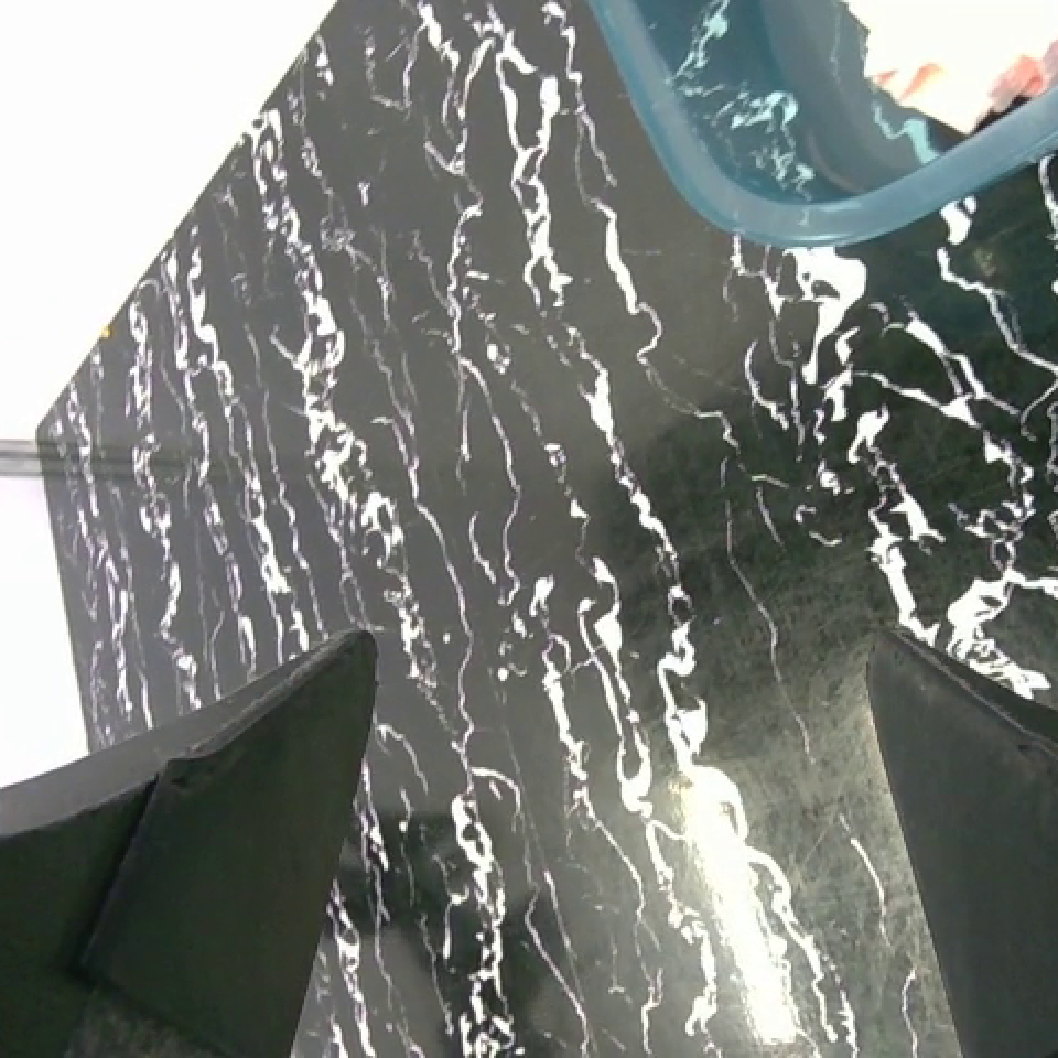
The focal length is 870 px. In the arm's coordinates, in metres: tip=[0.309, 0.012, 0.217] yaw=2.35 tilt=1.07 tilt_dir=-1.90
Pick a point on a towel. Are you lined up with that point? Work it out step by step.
Towel: at (953, 60)
Spot straight below the gripper: (988, 605)
Offset right in the picture ≈ 0.012 m (measured parallel to the ground, though from here the point appears left of the landing spot)
Offset up in the picture ≈ 0.166 m
Picture right, in the arm's axes = (cos(yaw), sin(yaw)) = (cos(2.35), sin(2.35)) = (-0.703, 0.711)
Picture up, in the arm's axes = (-sin(yaw), cos(yaw)) = (-0.711, -0.703)
Move = offset right × picture right + offset up × picture up = 0.012 × (-0.703, 0.711) + 0.166 × (-0.711, -0.703) = (-0.126, -0.108) m
Goal = tip + move = (0.309, 0.012) + (-0.126, -0.108) = (0.183, -0.096) m
Length of the move = √((-0.126)² + (-0.108)²) = 0.166 m
Lined up (within 0.02 m)? 0.166 ≥ 0.02, so no
